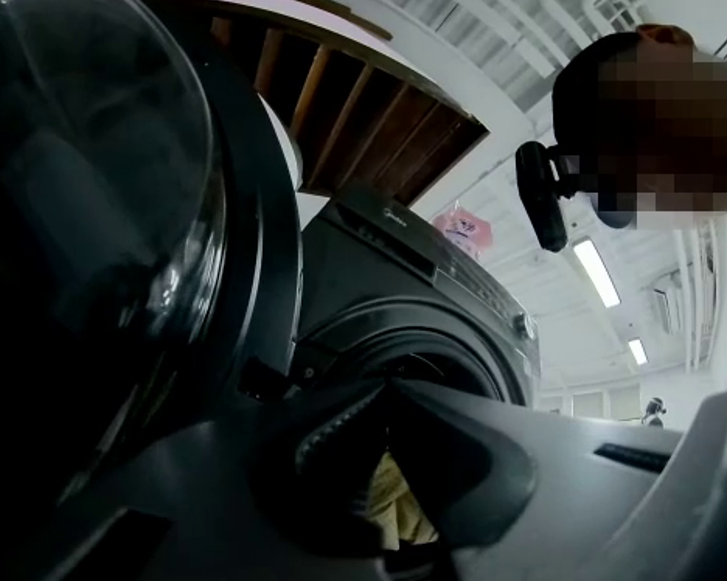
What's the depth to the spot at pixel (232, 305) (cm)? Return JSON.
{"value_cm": 15.2}

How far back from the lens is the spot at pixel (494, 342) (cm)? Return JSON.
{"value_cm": 38.5}

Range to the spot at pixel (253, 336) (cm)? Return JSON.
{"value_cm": 16.2}

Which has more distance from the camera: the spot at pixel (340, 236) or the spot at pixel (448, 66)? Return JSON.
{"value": "spot at pixel (448, 66)"}

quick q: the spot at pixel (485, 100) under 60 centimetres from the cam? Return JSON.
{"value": false}

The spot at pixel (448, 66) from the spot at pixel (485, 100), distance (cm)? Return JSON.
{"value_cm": 34.1}

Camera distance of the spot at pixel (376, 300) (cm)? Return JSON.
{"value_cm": 30.7}

